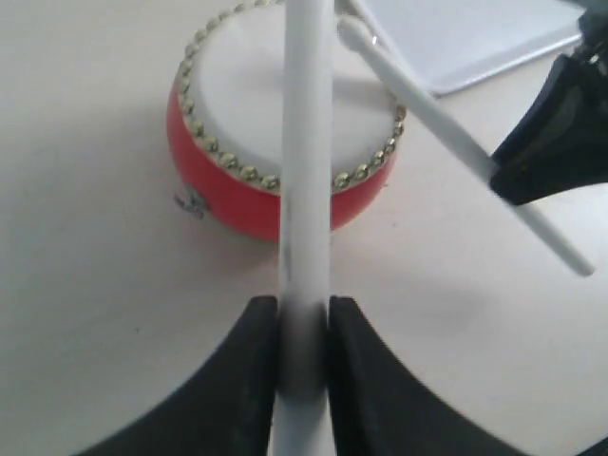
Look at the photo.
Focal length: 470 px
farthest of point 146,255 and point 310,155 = point 146,255
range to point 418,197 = 14 in
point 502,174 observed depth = 9 in
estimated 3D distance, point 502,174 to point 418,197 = 5 in
